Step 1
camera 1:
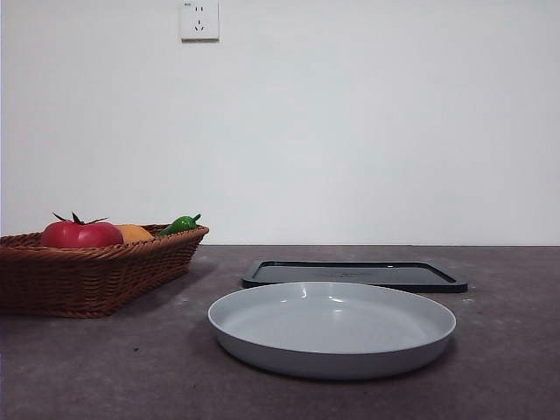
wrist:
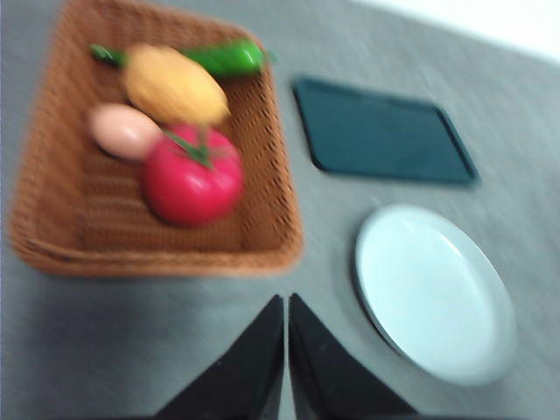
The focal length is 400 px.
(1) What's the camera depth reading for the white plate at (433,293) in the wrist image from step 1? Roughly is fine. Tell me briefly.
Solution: Depth: 42 centimetres.
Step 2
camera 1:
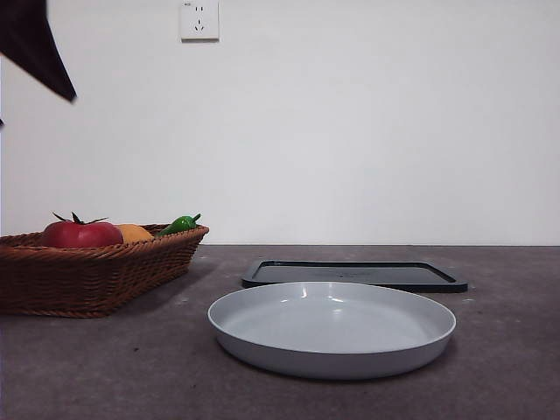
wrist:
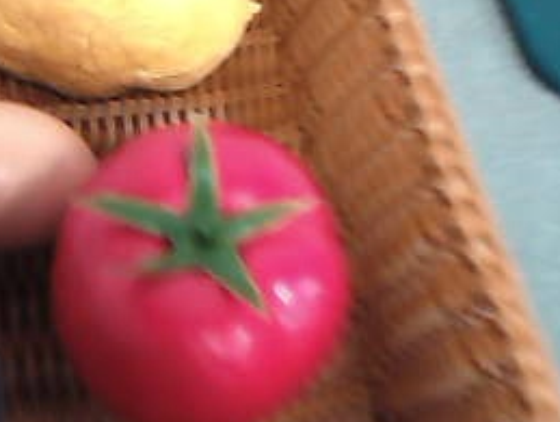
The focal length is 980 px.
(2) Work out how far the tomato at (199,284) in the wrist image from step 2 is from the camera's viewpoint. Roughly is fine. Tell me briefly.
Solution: 24 centimetres.
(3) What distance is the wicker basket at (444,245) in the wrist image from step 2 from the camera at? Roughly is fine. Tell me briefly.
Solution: Close to 28 centimetres.
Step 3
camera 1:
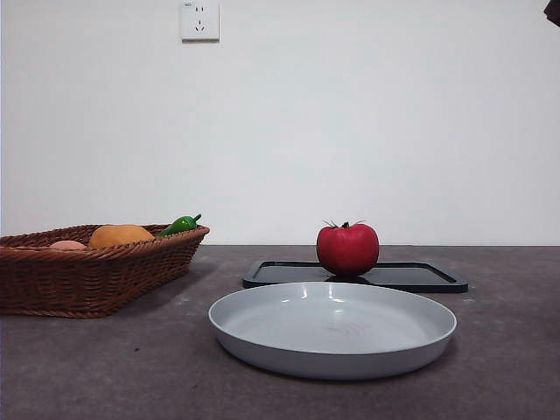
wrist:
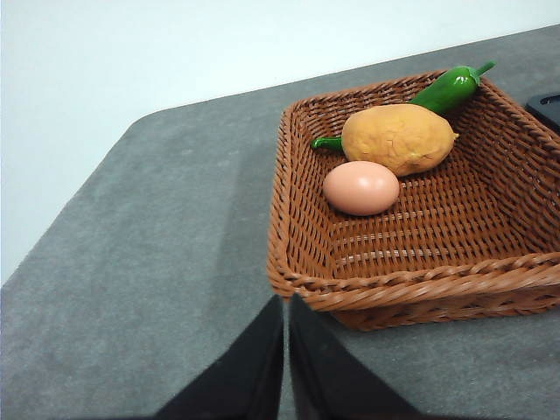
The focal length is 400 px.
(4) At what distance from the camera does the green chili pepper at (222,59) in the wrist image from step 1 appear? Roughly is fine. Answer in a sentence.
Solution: It's 40 centimetres away.
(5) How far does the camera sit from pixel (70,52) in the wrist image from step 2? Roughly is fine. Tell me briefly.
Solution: 30 centimetres, roughly.
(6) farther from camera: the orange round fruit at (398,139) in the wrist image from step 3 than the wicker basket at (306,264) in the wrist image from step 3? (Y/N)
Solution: Y.
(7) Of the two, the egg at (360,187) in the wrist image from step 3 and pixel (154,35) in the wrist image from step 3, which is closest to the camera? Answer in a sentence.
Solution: Pretty sure it's the egg at (360,187) in the wrist image from step 3.
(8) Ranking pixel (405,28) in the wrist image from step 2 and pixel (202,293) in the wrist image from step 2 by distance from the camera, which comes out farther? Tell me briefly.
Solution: Probably pixel (405,28) in the wrist image from step 2.
